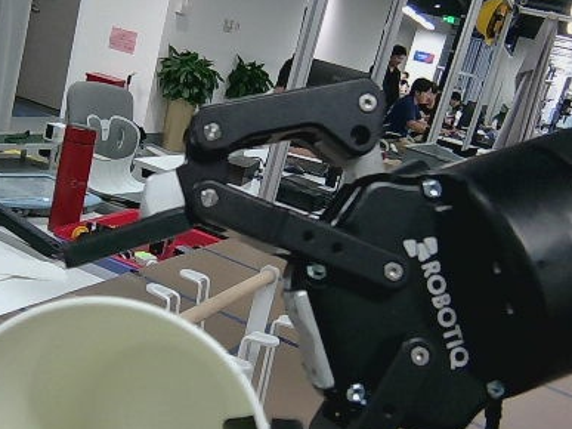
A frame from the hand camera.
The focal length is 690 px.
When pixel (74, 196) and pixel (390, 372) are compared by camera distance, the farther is pixel (74, 196).
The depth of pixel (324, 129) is 21.2cm.
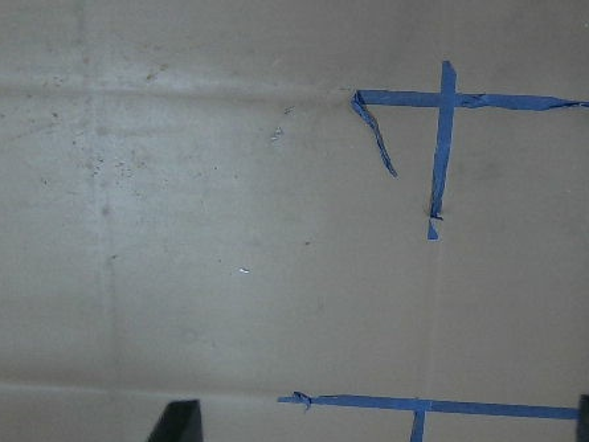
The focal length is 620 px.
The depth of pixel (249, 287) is 47.4cm.
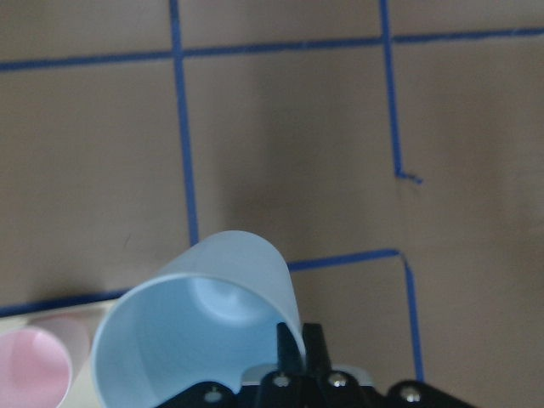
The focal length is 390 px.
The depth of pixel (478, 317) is 46.9cm.
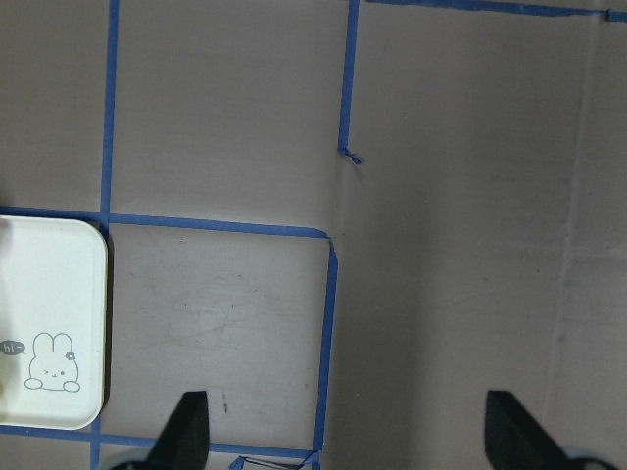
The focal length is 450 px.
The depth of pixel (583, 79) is 45.7cm.
